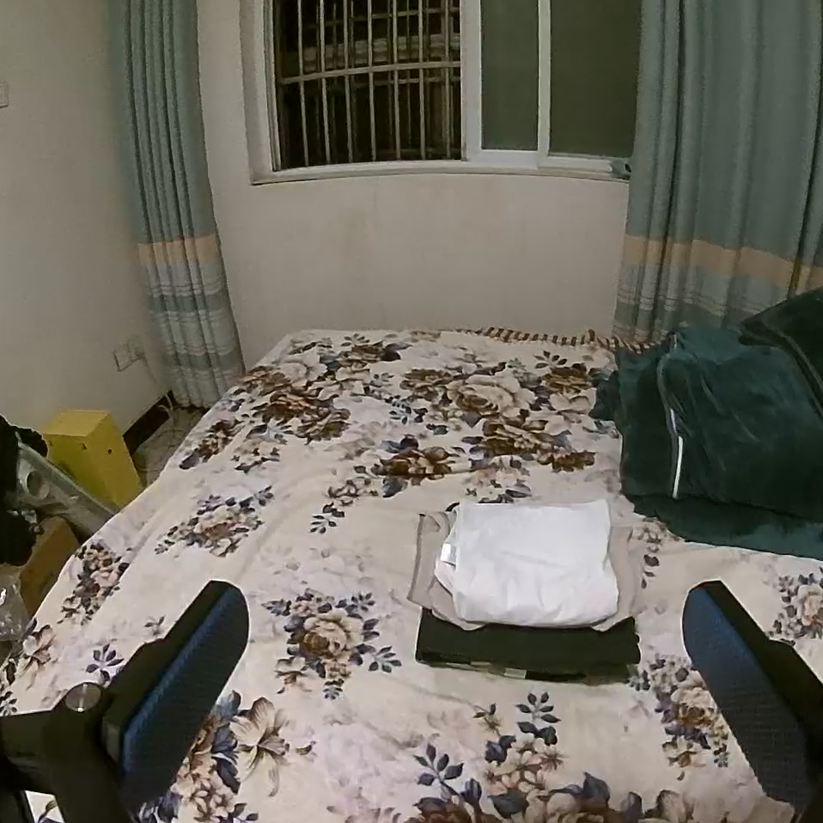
Tell me how far into the scene the dark garment seen at (x=590, y=655) sits, measured from the camera. -> 0.745 m
Quick check: width of the small white garment seen at (x=514, y=562)? -> 0.261 m
For my depth test, please say which of the yellow box and the small white garment seen at (x=514, y=562) is the farther object. -> The yellow box
At what distance from the camera does the cream floral blanket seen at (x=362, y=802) appear? -> 0.642 m
